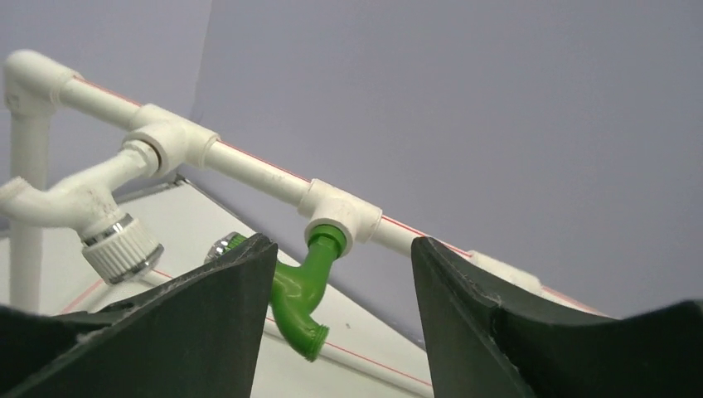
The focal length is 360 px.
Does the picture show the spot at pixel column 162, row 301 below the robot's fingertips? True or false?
True

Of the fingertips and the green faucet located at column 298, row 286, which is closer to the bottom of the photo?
The green faucet located at column 298, row 286

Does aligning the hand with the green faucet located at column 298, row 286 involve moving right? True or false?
False

